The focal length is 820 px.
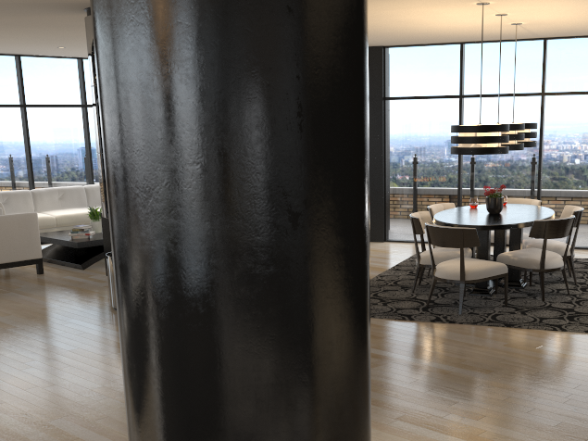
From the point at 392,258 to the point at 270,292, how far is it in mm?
8045

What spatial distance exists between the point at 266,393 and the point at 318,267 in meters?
0.45

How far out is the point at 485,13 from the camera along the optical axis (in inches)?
327

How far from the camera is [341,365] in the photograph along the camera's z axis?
8.93ft

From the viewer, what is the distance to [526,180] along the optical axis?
11155 millimetres

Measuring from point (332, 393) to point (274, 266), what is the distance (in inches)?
19.2

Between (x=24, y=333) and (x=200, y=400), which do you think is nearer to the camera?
(x=200, y=400)

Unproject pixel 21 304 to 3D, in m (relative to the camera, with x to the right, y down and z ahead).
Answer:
(-2.74, 0.85, 8.37)

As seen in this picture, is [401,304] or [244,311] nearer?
[244,311]

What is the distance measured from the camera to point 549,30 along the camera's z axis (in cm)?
992

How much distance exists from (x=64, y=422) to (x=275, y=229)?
2.93m

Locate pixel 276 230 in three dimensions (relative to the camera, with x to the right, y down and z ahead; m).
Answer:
(-0.05, 0.03, 2.59)

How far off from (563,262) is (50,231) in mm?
7208

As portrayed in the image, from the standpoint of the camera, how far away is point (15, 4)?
7364mm

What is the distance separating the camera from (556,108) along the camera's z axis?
35.8 feet

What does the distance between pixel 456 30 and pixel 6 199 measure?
6.64 m

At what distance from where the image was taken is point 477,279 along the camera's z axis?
732 centimetres

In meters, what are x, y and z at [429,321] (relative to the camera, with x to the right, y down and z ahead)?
(1.19, 0.88, 7.12)

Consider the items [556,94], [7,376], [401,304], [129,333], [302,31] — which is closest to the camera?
[302,31]

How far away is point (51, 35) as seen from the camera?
9.89 meters

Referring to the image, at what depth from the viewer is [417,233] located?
26.8 ft

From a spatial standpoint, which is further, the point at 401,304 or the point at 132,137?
the point at 401,304

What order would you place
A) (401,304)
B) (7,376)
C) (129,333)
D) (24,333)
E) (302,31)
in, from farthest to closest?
(401,304) > (24,333) > (7,376) > (129,333) > (302,31)
